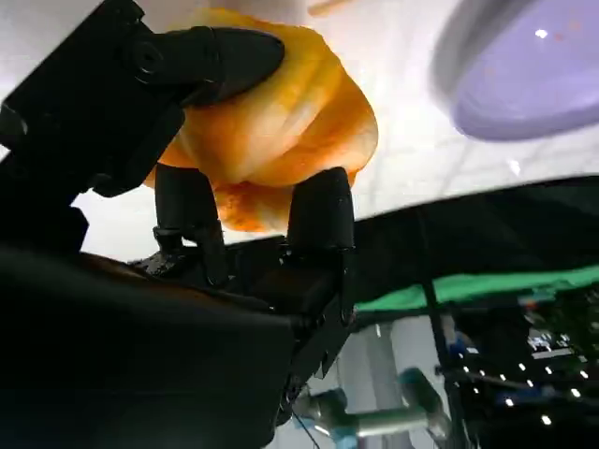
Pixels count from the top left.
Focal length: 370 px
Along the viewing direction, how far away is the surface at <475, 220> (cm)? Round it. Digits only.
85
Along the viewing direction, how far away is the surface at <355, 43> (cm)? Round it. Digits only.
20
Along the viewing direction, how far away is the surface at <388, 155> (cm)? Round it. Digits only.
35
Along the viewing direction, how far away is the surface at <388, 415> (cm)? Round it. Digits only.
116
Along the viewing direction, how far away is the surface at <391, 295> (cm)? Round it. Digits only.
84
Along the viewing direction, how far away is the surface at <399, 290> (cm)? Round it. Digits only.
84
